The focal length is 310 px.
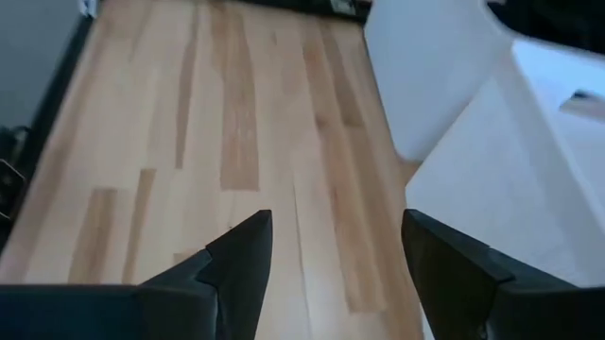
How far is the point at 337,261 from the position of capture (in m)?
0.350

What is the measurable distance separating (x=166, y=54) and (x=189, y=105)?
0.107m

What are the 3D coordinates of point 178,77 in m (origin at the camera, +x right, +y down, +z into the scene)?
(-0.185, -0.135, 0.436)

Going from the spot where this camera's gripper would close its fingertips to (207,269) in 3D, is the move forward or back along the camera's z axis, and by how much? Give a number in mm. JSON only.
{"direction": "back", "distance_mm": 45}

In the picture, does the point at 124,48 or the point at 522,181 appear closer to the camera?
the point at 522,181

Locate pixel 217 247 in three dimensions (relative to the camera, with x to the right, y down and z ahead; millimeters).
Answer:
(-22, 19, 74)

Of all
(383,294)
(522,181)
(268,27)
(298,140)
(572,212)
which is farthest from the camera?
(268,27)

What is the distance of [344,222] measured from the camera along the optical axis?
1.248ft

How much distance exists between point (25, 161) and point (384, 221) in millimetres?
407

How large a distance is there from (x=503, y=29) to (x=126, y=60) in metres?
0.461

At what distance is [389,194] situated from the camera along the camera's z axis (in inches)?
16.66

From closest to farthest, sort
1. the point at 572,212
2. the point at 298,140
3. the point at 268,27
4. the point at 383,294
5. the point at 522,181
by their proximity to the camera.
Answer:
the point at 572,212, the point at 522,181, the point at 383,294, the point at 298,140, the point at 268,27

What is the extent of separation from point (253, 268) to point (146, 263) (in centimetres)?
26.6

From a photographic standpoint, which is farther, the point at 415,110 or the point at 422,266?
the point at 415,110

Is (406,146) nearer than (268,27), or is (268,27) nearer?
(406,146)

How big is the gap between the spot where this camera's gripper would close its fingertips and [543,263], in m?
0.182

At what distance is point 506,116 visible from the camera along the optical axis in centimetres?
25.8

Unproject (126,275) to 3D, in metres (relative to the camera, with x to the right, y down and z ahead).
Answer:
(-0.171, 0.098, 0.286)

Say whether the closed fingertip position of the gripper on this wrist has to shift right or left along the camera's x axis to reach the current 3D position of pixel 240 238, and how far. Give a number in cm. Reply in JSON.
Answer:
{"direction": "left", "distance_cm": 2.8}

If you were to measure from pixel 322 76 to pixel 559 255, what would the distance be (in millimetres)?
418

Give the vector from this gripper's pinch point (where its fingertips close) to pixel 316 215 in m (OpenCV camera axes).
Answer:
(0.001, 0.035, 0.266)

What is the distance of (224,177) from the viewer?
371mm

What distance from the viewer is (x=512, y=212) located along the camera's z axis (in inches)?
9.29

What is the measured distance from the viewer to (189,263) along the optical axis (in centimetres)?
6.7

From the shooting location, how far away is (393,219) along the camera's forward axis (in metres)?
0.402

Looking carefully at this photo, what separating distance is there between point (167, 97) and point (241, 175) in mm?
154

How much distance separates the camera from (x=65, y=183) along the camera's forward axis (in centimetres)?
31.6
